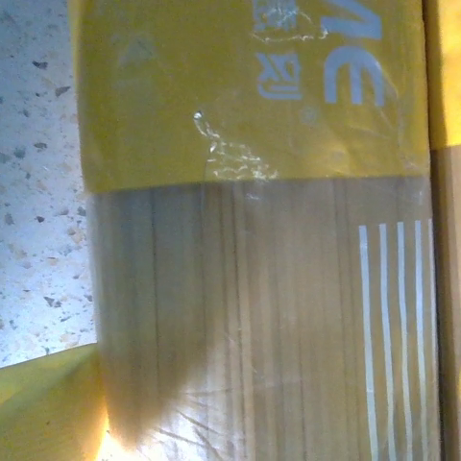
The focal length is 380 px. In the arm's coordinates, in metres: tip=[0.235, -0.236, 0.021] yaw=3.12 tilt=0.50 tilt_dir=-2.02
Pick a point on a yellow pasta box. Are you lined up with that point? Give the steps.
Yellow pasta box: at (263, 288)
Where the gripper would land: (287, 367)
Offset right in the picture ≈ -0.008 m
Offset up in the picture ≈ 0.023 m
Picture right, in the arm's axes = (cos(yaw), sin(yaw)) = (cos(3.12), sin(3.12)) = (-1.000, 0.022)
Picture up, in the arm's axes = (-sin(yaw), cos(yaw)) = (-0.022, -1.000)
Move = offset right × picture right + offset up × picture up = -0.008 × (-1.000, 0.022) + 0.023 × (-0.022, -1.000) = (0.007, -0.023) m
New position = tip + move = (0.235, -0.236) + (0.007, -0.023) = (0.242, -0.259) m
Distance to move = √(0.007² + (-0.023)²) = 0.024 m
Lined up (within 0.02 m)? 0.024 ≥ 0.02, so no
